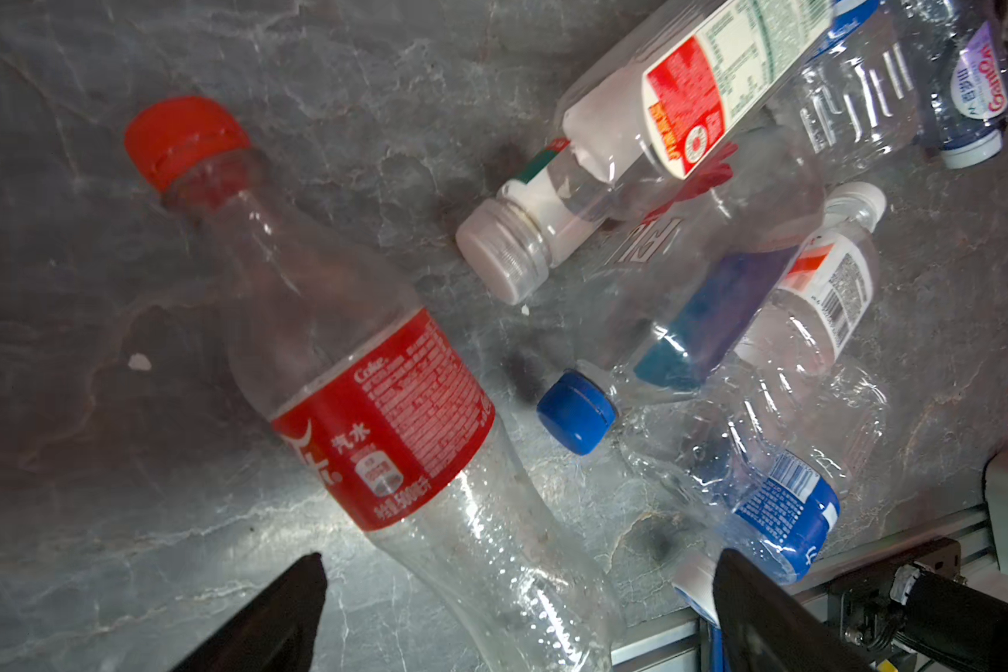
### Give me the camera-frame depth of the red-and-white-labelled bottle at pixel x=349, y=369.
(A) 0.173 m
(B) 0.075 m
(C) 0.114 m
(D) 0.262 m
C

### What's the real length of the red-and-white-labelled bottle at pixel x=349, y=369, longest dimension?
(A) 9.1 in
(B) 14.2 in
A

